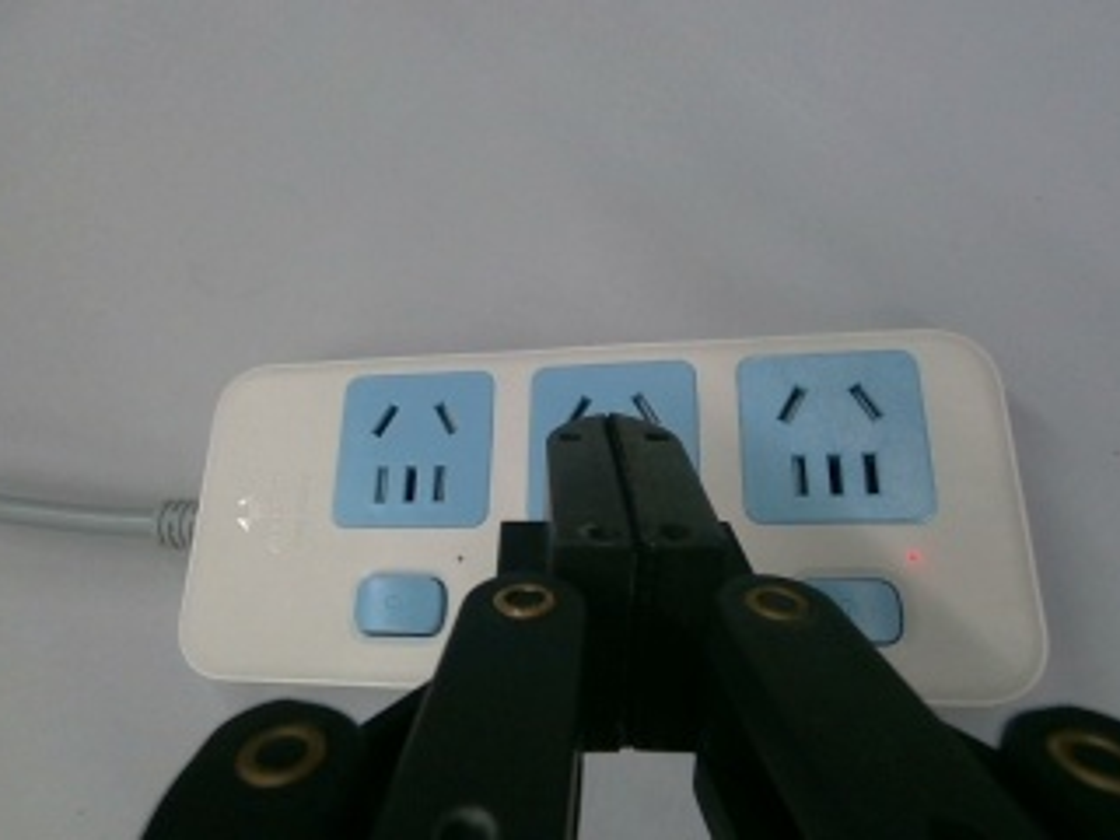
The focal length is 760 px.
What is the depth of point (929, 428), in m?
0.141
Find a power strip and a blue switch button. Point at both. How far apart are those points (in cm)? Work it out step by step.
Power strip: at (376, 456), depth ≈ 16.3 cm
Blue switch button: at (400, 600), depth ≈ 15.1 cm
Offset across the image ≈ 2.9 cm
Depth offset = 16.3 - 15.1 = 1.2 cm
Straight-line distance = √(offset across the image² + depth offset²) = √(2.9² + 1.2²) = 3.1 cm
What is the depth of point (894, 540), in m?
0.137
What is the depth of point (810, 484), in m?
0.142
